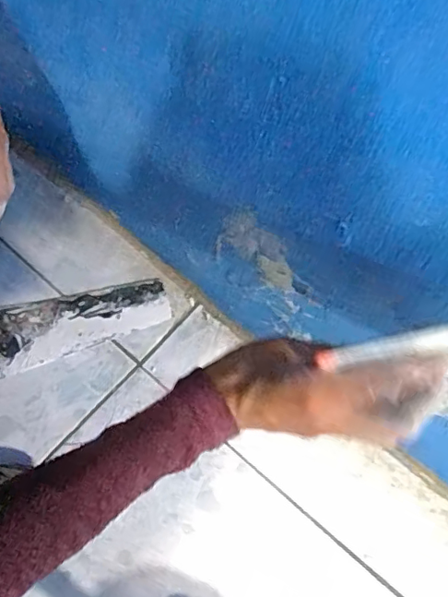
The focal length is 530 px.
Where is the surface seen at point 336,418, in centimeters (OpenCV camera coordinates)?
(6.6, 7.4, 33.1)

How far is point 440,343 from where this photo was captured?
33.7 cm

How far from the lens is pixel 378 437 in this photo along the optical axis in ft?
1.13

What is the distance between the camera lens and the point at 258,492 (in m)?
0.53

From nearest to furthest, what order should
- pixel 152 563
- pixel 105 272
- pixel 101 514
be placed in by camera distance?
pixel 101 514 < pixel 152 563 < pixel 105 272

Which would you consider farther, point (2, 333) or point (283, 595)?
point (2, 333)

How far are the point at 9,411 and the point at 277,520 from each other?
30.2 centimetres

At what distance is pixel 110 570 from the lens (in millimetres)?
484

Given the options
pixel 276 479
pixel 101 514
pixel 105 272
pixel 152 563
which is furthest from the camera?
pixel 105 272

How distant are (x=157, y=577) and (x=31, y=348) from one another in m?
0.27

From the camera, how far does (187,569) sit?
0.49 m

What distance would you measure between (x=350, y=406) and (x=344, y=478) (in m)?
0.25

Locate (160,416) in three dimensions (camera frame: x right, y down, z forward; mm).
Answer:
(-42, 78, 341)

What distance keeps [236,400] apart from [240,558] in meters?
0.25

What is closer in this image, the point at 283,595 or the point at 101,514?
the point at 101,514

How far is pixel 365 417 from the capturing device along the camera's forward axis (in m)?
0.33

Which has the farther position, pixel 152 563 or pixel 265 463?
pixel 265 463

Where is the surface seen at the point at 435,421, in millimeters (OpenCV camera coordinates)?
(173, 104, 468)

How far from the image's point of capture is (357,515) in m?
0.54

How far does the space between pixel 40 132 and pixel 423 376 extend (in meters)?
0.46

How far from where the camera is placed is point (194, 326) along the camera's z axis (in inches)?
23.87

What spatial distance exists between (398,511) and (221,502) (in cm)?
17.5

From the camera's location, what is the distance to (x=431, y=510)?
0.55 meters
